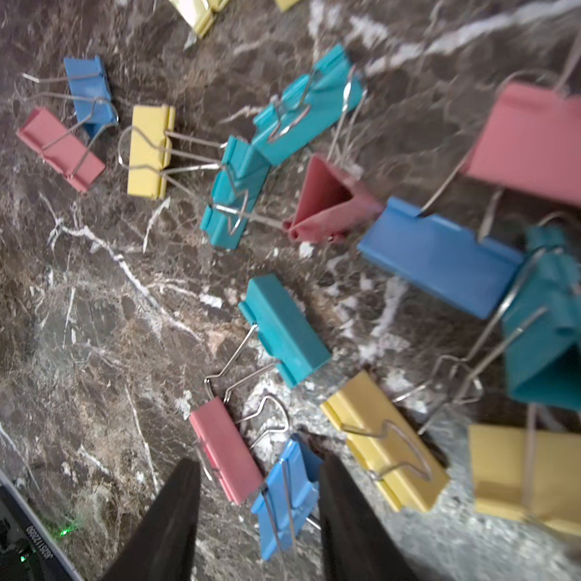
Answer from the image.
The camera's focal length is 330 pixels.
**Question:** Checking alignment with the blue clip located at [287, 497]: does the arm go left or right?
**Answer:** right

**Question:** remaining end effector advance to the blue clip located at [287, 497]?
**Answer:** 0.036 metres

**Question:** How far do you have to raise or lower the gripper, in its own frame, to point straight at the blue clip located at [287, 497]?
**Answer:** down by 0.064 metres

